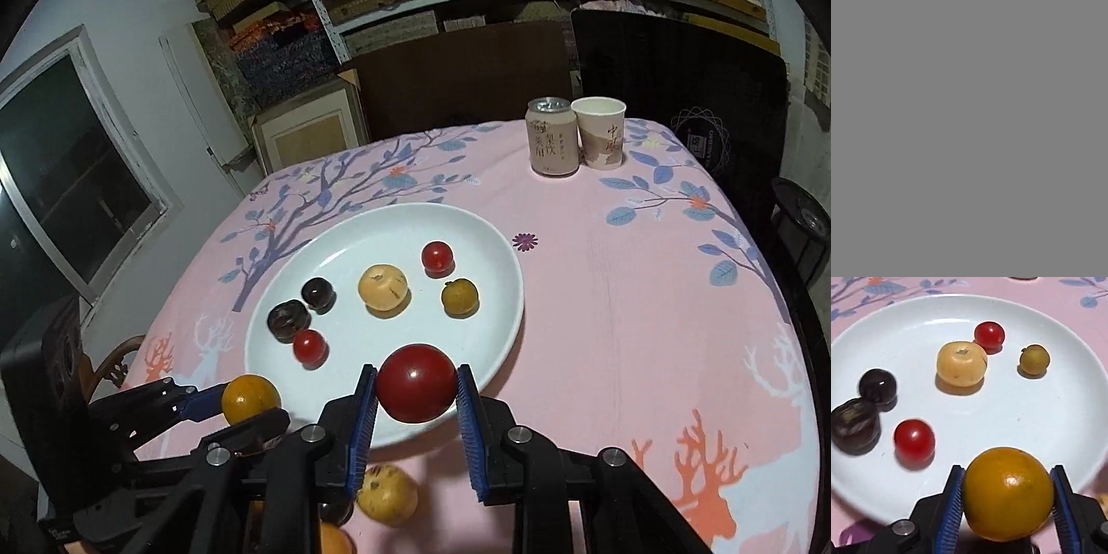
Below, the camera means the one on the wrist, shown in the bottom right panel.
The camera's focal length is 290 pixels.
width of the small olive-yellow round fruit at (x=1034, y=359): 28 millimeters
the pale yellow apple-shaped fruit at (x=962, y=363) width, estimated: 42 millimeters
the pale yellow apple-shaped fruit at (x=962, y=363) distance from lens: 229 millimeters
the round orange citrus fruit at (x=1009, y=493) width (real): 34 millimeters
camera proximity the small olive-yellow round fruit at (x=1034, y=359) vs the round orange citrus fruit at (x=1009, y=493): the round orange citrus fruit
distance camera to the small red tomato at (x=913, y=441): 181 millimeters
